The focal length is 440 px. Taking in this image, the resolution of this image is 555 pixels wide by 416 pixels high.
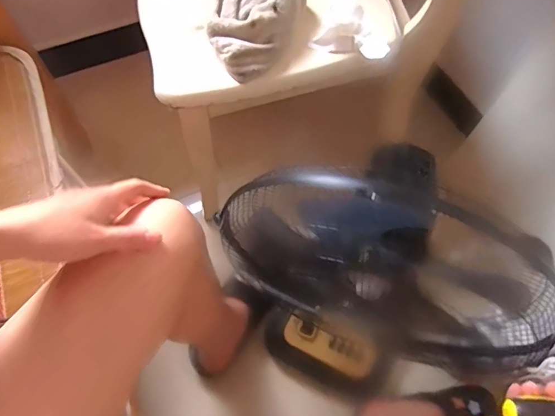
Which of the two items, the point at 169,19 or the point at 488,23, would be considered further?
the point at 488,23

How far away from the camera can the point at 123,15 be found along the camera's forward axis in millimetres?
1171

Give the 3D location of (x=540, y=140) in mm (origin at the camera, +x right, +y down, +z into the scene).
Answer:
(476, -123, 805)

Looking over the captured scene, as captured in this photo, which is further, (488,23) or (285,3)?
(488,23)

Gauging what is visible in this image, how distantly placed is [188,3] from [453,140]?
599mm

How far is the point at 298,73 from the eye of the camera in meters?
0.649

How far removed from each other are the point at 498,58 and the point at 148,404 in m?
0.972

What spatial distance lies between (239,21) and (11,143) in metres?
0.396

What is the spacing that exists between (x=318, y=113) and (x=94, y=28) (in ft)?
2.261

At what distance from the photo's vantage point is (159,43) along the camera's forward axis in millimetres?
679

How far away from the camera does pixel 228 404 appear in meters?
0.802

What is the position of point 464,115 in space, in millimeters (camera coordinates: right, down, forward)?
(379, -189, 897)

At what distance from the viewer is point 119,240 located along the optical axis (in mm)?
387

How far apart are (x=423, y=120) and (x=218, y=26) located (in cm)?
50.6

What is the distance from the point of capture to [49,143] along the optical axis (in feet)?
2.247

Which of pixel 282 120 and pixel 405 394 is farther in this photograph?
pixel 282 120

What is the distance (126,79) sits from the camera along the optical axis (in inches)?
41.85

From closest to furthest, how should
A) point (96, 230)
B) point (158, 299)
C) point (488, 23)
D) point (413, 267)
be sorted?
point (96, 230) < point (158, 299) < point (413, 267) < point (488, 23)

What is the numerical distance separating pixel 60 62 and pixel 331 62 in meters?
0.879

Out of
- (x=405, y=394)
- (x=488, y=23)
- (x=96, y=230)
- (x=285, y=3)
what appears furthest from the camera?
(x=488, y=23)

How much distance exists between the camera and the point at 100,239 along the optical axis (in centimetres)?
37.5

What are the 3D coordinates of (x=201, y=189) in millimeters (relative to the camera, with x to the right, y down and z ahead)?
(-172, -44, 997)

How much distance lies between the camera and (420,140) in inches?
37.54
